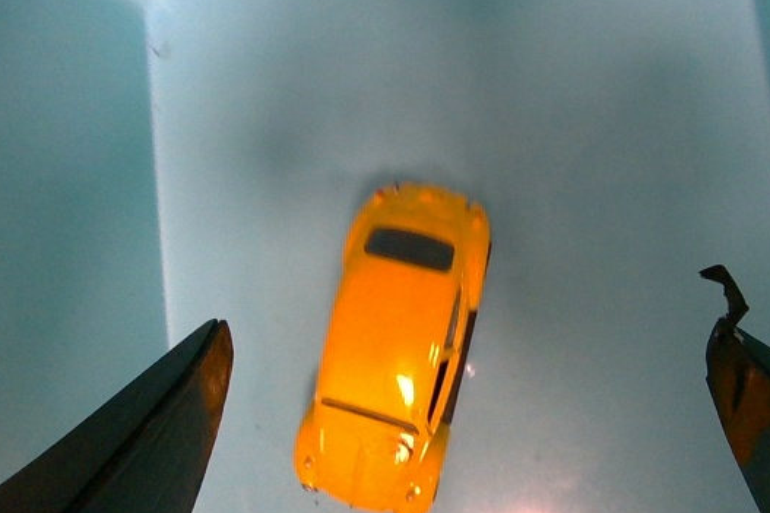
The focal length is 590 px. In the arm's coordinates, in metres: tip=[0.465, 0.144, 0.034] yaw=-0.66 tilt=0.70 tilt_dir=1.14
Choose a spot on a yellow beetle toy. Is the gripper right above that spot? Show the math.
Yellow beetle toy: pixel (393, 354)
Going straight down, the gripper lands at: (473, 313)
Gap right in the picture ≈ -0.021 m
Gap up in the picture ≈ -0.012 m
Picture right, in the arm's axes = (cos(yaw), sin(yaw)) = (cos(-0.66), sin(-0.66)) = (0.790, -0.613)
Picture up, in the arm's axes = (-sin(yaw), cos(yaw)) = (0.613, 0.790)
Move = gap right × picture right + gap up × picture up = -0.021 × (0.790, -0.613) + (-0.012) × (0.613, 0.790) = (-0.024, 0.003) m
Goal = tip + move = (0.465, 0.144) + (-0.024, 0.003) = (0.441, 0.147) m
Distance to move = √((-0.024)² + 0.003²) = 0.024 m
Lined up (within 0.02 m)? 0.024 ≥ 0.02, so no
